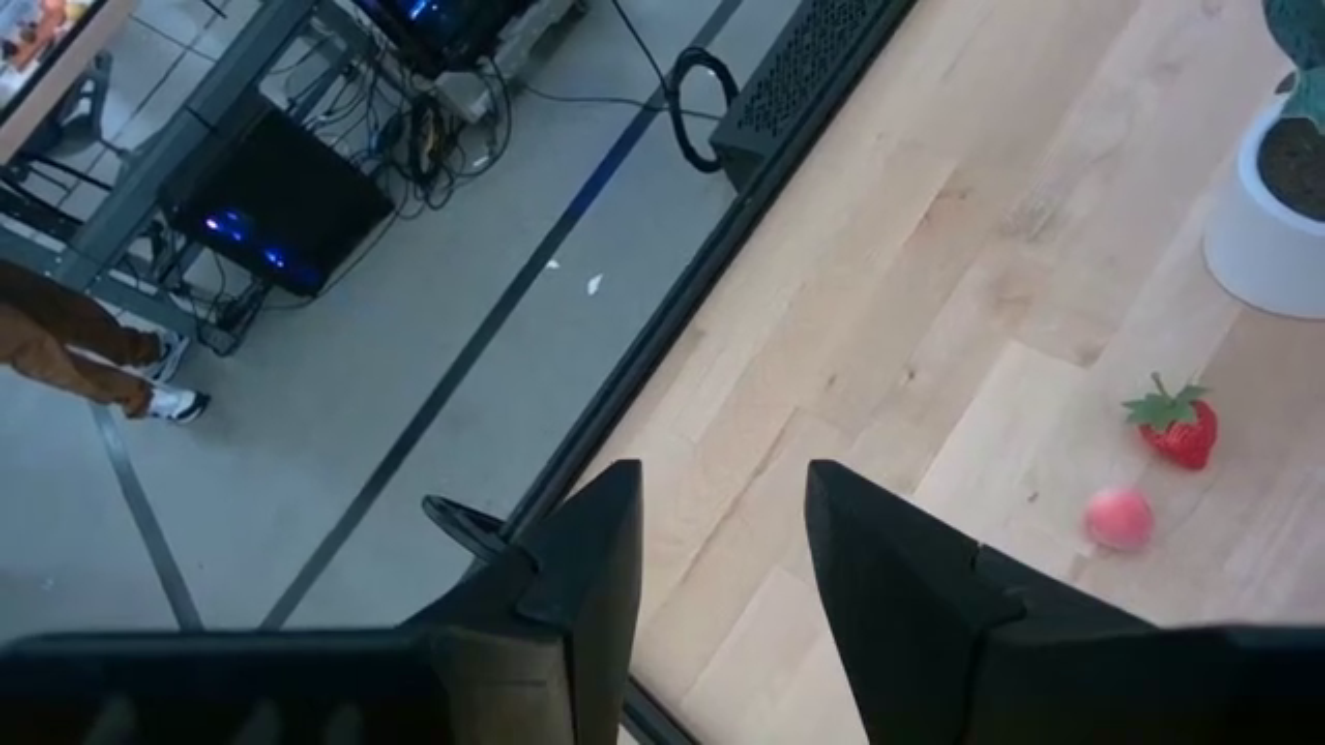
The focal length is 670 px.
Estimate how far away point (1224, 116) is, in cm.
41.0
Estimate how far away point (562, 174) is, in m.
1.959
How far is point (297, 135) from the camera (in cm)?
202.0
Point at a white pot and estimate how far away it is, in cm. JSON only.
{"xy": [1263, 241], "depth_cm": 32.8}
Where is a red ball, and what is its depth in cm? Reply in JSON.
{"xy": [1121, 518], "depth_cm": 33.1}
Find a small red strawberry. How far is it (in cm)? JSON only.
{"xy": [1174, 421], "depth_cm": 33.5}
